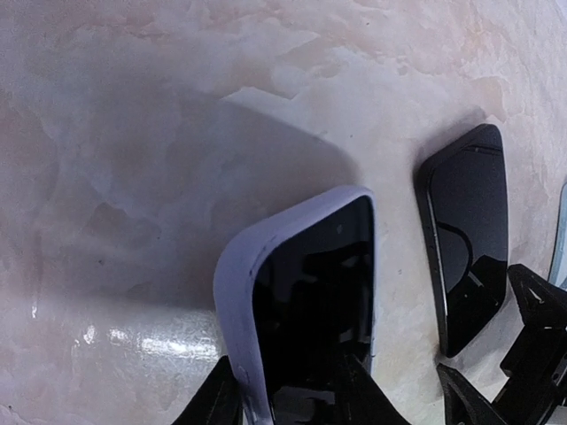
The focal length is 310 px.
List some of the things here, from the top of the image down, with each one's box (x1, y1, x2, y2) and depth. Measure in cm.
1. black smartphone: [416, 124, 509, 357], 14.0 cm
2. black smartphone: [252, 197, 375, 425], 9.7 cm

